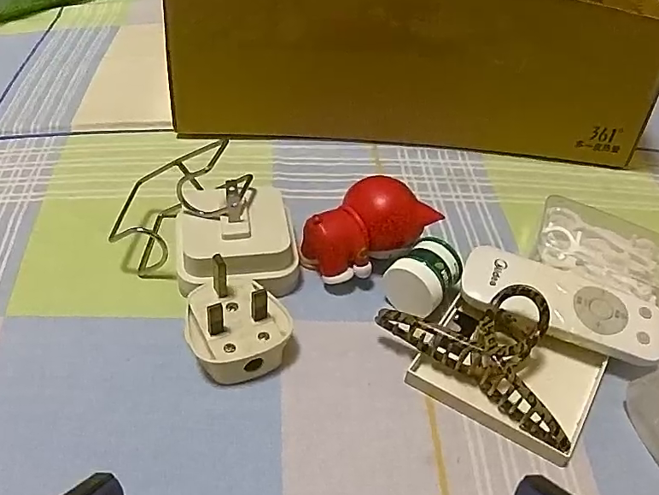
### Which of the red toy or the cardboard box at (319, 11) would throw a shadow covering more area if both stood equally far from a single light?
the cardboard box

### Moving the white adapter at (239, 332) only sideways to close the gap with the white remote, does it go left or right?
right

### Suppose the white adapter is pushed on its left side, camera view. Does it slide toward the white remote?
yes

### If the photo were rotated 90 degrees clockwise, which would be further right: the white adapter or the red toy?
the red toy

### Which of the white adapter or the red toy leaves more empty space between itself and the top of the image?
the white adapter

